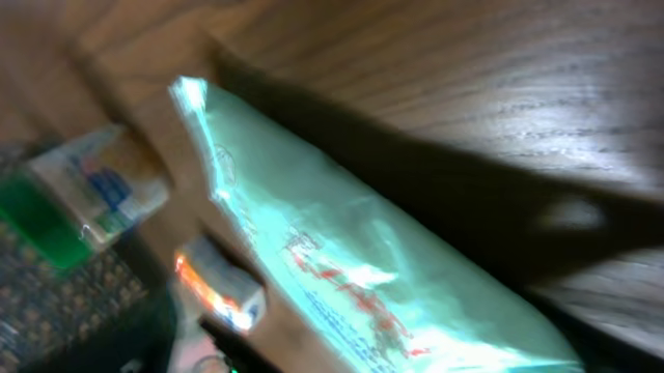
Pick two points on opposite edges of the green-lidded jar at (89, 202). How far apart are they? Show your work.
Actual size: about 6.7 cm
Endpoints: (53, 149), (114, 239)
Apparent size = sqrt((114 - 53)^2 + (239 - 149)^2) = 109 px
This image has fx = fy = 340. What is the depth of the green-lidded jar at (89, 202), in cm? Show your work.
Depth = focal length * actual size / apparent size = 340 * 6.7 / 109 = 20.9 cm
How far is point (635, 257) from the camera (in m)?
0.066
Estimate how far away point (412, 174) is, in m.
0.091
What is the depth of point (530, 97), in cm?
6.1
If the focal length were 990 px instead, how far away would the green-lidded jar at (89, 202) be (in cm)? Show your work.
Depth = focal length * actual size / apparent size = 990 * 6.7 / 109 = 60.9 cm
